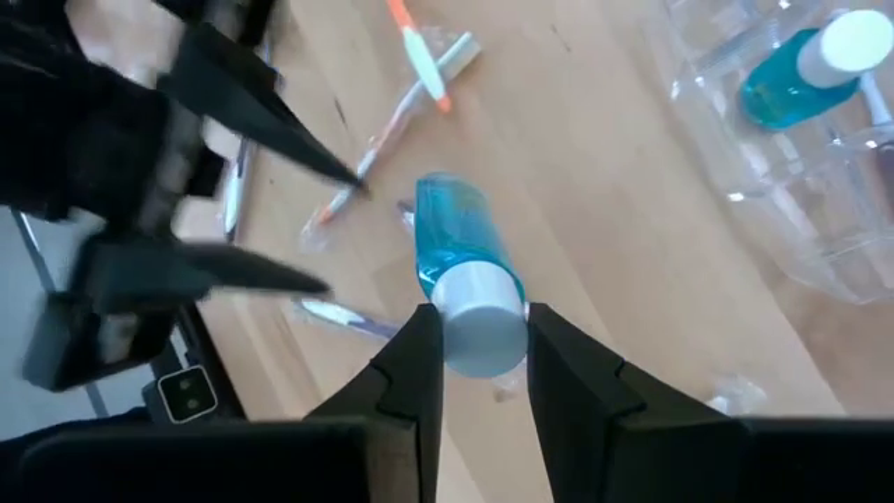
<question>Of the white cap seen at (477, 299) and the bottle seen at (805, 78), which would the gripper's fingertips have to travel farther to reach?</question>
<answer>the bottle</answer>
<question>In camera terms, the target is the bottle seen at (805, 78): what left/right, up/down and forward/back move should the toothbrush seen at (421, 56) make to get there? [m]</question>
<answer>right: 0.168 m; down: 0.059 m; back: 0.117 m</answer>
